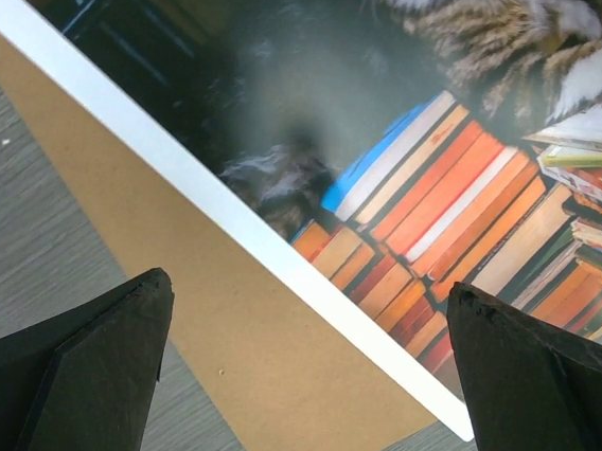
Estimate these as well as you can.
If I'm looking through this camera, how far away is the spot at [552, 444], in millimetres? Roughly 82 mm.
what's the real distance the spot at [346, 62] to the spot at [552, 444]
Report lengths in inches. 7.0 in
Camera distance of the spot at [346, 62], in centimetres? I'd estimate 21.4 cm.
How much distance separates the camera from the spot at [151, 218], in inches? Somewhere near 8.8 in.
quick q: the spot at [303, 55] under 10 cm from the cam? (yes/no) No.
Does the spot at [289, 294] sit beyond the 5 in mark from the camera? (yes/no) Yes.
